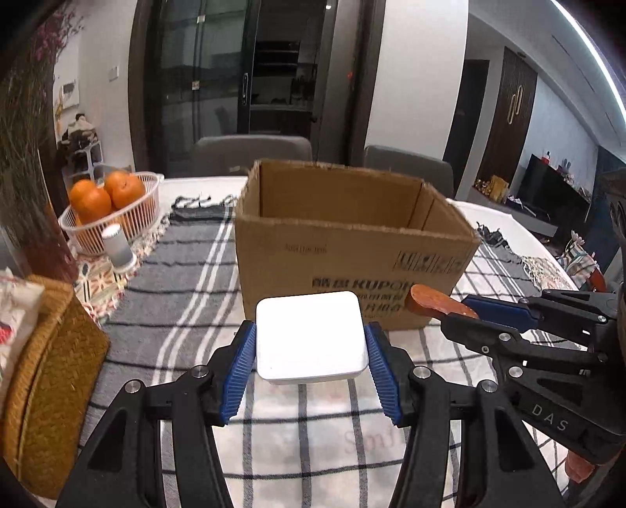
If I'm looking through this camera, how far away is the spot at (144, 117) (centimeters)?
110.3 cm
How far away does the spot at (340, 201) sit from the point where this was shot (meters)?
0.318 m
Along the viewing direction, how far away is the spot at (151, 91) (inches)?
39.8 in
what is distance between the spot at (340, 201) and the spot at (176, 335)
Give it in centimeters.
27.4 cm
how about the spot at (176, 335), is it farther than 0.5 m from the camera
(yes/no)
no
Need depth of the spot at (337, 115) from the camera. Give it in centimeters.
139.5 cm
